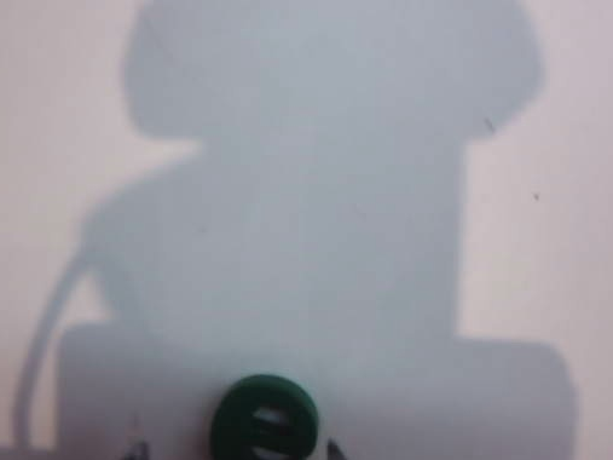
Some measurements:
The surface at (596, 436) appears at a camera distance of 112 mm.
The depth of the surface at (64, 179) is 114 mm.
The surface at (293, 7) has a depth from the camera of 109 mm.
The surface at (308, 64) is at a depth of 110 mm.
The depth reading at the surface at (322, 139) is 111 mm.
